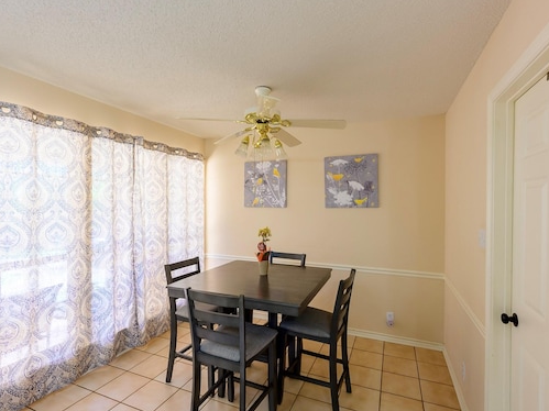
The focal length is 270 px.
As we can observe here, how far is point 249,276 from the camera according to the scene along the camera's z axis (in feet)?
7.99

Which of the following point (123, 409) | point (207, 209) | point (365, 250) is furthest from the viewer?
point (207, 209)

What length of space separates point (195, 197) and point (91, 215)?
1392 mm

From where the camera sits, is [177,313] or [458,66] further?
[177,313]

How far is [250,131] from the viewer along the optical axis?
2139 millimetres

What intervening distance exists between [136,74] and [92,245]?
1539 millimetres

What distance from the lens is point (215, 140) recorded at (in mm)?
3902

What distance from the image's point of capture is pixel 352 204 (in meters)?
3.10

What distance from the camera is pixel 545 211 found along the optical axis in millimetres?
1100

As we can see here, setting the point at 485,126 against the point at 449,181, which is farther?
the point at 449,181

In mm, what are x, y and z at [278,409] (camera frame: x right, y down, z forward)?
(36, 1509, 2002)

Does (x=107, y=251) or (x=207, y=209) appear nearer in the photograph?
(x=107, y=251)

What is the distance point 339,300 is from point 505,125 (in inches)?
54.9

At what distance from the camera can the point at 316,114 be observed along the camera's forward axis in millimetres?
2801

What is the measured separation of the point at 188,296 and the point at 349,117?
2344 mm

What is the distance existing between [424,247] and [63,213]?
3.38 metres

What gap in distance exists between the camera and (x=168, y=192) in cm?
330

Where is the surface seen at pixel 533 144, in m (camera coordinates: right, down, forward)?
(1.19, -0.28, 1.22)

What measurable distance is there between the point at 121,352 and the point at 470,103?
12.3 feet

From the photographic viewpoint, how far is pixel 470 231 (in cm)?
186

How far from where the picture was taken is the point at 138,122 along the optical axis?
2.99 m

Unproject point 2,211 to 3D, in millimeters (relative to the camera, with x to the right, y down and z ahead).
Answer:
(-1875, 42, 1922)

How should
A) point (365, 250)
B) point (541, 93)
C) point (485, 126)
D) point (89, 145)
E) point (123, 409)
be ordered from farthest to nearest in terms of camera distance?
1. point (365, 250)
2. point (89, 145)
3. point (123, 409)
4. point (485, 126)
5. point (541, 93)
